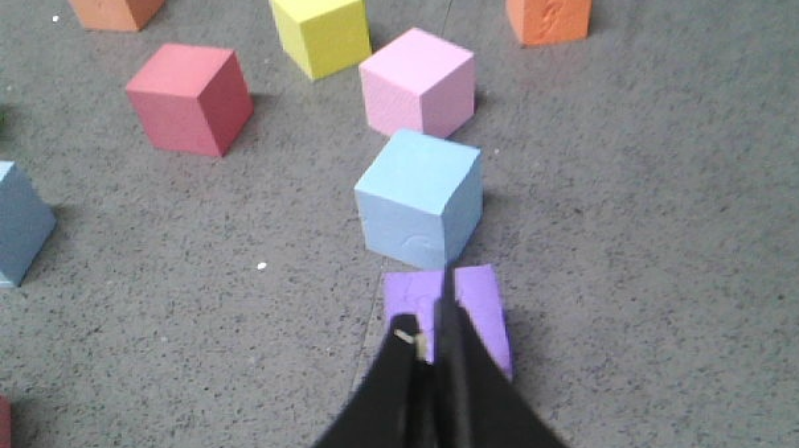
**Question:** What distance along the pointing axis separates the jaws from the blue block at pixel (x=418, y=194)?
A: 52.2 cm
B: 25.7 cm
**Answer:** B: 25.7 cm

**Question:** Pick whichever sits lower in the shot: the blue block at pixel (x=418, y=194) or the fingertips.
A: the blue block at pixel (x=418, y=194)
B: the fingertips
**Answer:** B: the fingertips

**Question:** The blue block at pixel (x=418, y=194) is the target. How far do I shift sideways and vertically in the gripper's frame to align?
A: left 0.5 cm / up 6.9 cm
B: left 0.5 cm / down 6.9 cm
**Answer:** B: left 0.5 cm / down 6.9 cm

